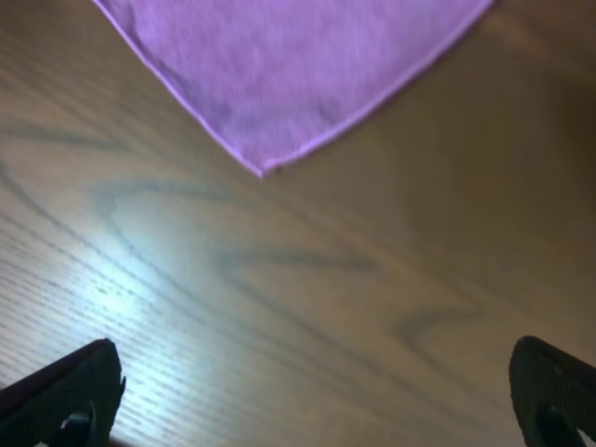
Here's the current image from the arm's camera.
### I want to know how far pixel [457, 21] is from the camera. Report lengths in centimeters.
The camera is 27.8 cm from pixel [457, 21].

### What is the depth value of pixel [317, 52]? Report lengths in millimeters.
Somewhere near 281 mm.

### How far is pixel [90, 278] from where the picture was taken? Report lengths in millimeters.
293 mm from the camera.

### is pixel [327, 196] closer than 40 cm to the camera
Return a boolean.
True

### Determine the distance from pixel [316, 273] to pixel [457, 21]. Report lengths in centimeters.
Estimated: 20.4 cm.

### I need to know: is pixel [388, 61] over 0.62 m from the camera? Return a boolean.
False

